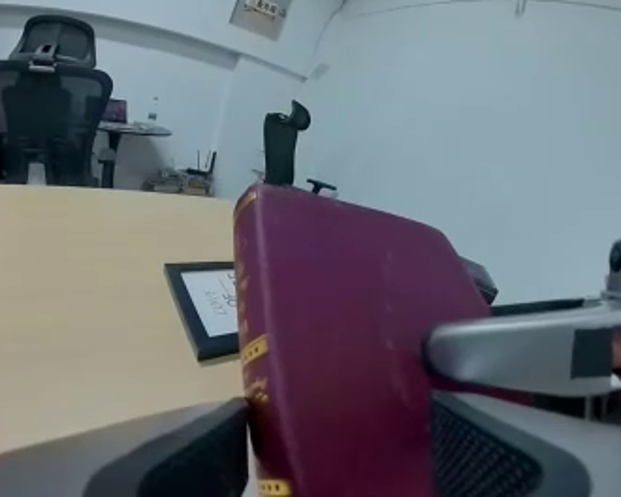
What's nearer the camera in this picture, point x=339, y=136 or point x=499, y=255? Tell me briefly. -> Point x=499, y=255, by the look of it.
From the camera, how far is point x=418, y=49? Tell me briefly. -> Close to 1.58 m.
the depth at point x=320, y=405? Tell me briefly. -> 0.09 m or so.
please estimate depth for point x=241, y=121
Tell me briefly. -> I'd estimate 2.43 m.
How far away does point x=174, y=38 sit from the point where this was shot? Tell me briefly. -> Roughly 1.86 m from the viewpoint.
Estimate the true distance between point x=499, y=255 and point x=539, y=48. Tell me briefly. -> Around 1.11 m.
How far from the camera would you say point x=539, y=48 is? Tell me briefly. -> Roughly 1.00 m from the viewpoint.
